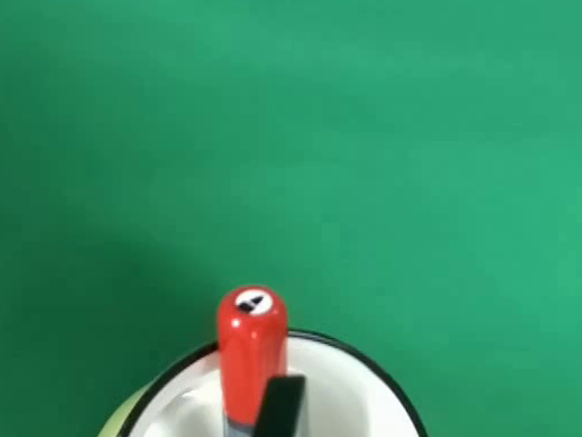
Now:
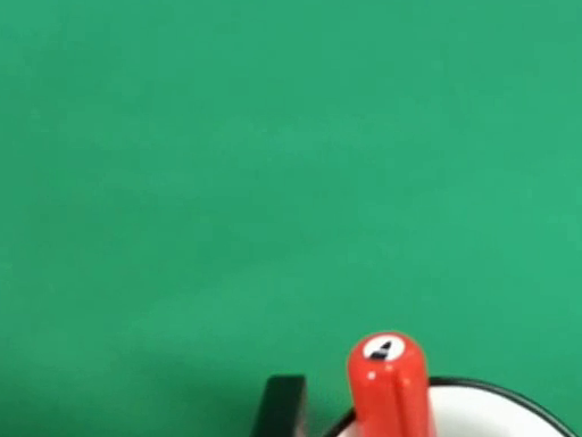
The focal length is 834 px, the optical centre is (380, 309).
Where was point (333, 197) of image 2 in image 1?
[310, 120]
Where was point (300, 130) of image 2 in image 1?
[299, 45]
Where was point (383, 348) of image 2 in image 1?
[253, 301]
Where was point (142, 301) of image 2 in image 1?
[99, 169]
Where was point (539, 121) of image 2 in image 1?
[537, 98]
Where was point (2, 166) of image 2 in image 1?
[3, 5]
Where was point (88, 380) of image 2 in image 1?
[28, 228]
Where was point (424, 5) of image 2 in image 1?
out of view
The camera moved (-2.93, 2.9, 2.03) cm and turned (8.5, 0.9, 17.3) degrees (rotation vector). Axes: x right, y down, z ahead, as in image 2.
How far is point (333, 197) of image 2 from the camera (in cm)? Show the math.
Match in image 1: (310, 120)
Lens distortion: small
With the camera's turn undone = (310, 120) rotated by (-8.5, -0.9, -17.3) degrees = (265, 275)
Parallax in y = 275 − 197 = 78 px
Pixels from centre = 275 − 309 = -34 px
Depth = (focal length × move down − pixels from centre × move ahead) / parallax = (834 × 2.9 − (-34) × 2.03) / 78 = (2418.6 − (-69.02)) / 78 = 2487.62 / 78 = 31.9 cm
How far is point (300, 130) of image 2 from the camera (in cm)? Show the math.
Match in image 1: (299, 45)
Lens distortion: small
With the camera's turn undone = (299, 45) rotated by (-8.5, -0.9, -17.3) degrees = (234, 210)
Parallax in y = 210 − 130 = 80 px
Pixels from centre = 210 − 309 = -99 px
Depth = (focal length × move down − pixels from centre × move ahead) / parallax = (834 × 2.9 − (-99) × 2.03) / 80 = (2418.6 − (-200.97)) / 80 = 2619.57 / 80 = 32.7 cm
